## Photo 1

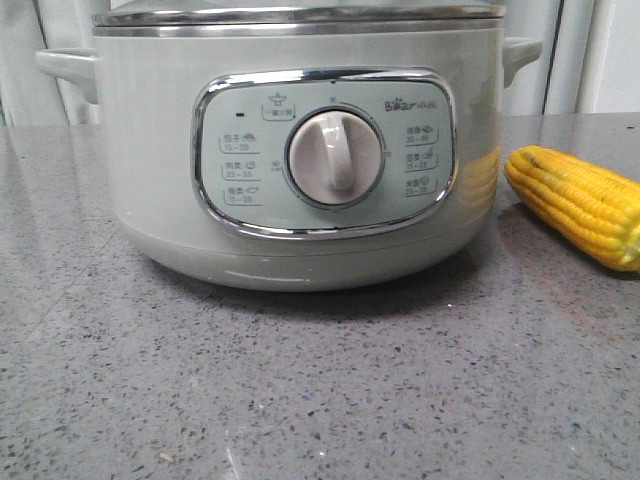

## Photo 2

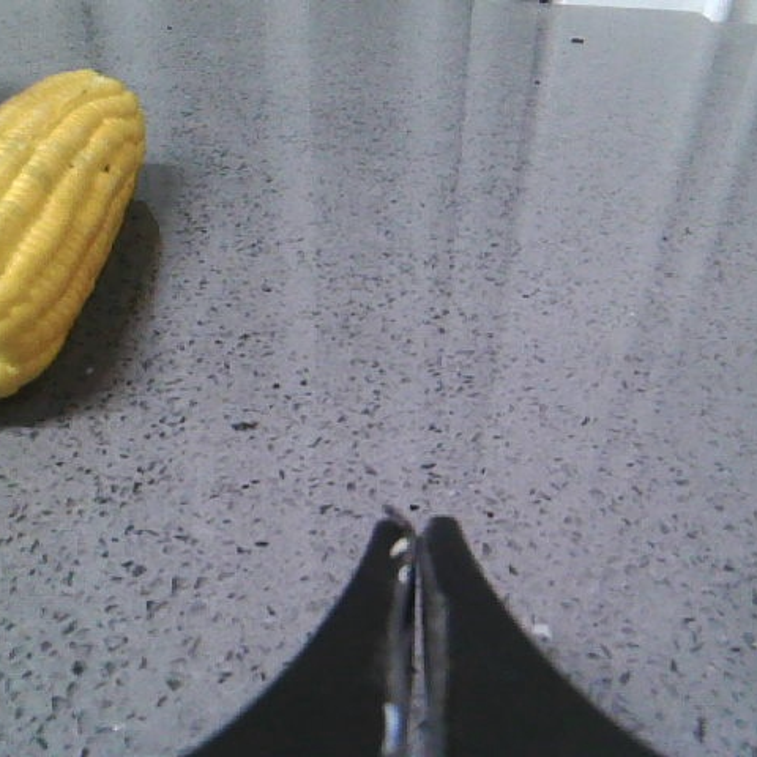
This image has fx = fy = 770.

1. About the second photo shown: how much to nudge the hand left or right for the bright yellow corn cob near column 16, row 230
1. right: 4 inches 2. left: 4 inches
2.
